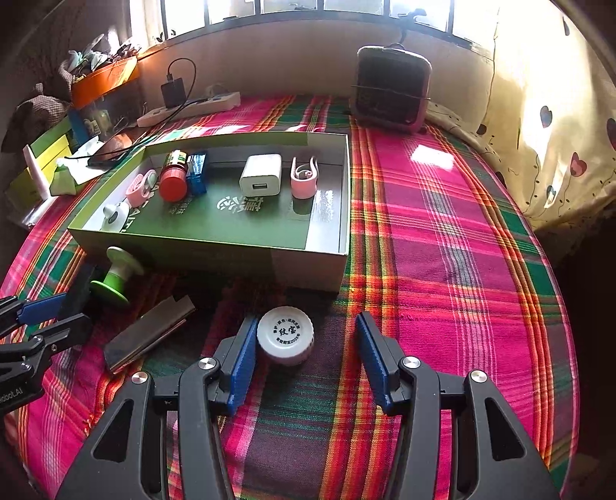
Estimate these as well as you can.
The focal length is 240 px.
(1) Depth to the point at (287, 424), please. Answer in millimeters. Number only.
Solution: 93
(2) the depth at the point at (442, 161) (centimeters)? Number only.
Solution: 25.3
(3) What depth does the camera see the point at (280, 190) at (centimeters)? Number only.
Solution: 19.7
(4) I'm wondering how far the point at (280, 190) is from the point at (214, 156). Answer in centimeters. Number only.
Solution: 9.7
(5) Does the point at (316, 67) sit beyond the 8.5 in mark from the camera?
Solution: yes
